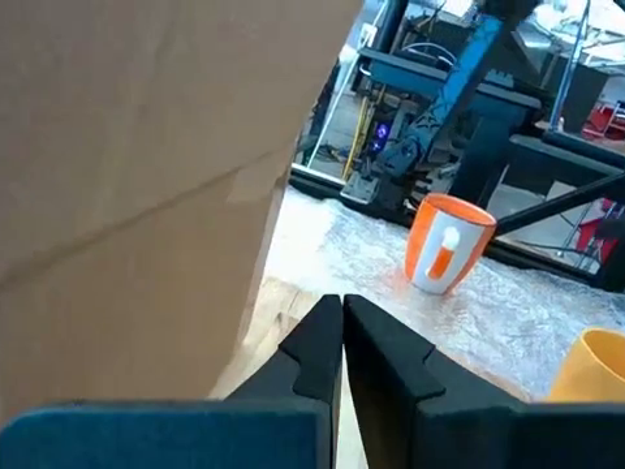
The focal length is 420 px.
Quick one: depth of the spot at pixel 440,60? -> 1128 mm
Compared with the spot at pixel 408,56, is the spot at pixel 477,297 farther from the camera? Return a boolean. -> false
I'd like the distance from the camera to the spot at pixel 485,26. -> 589 mm
Work out how far the spot at pixel 383,395 is from the camera's viewpoint. -> 71 mm
Distance of the spot at pixel 462,336 from camera < 800 mm? Return a boolean. -> true
How far is it from the spot at pixel 400,33 over to the spot at pixel 462,336? -> 981 mm
Please tell me the depth of the spot at pixel 400,33 as seen from the camera. -> 1153 mm
